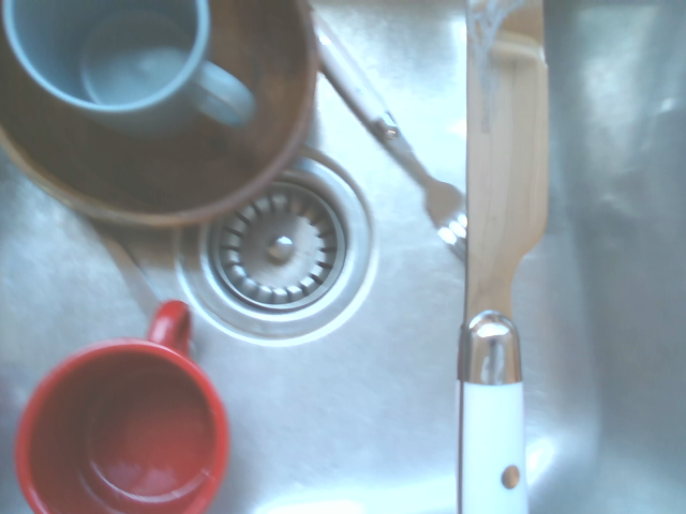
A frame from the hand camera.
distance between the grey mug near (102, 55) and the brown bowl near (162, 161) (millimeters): 66
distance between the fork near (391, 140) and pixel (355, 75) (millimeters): 44
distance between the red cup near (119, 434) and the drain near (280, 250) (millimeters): 139
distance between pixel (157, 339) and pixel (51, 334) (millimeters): 97
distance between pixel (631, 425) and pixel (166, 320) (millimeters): 244
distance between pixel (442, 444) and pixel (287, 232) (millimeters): 156
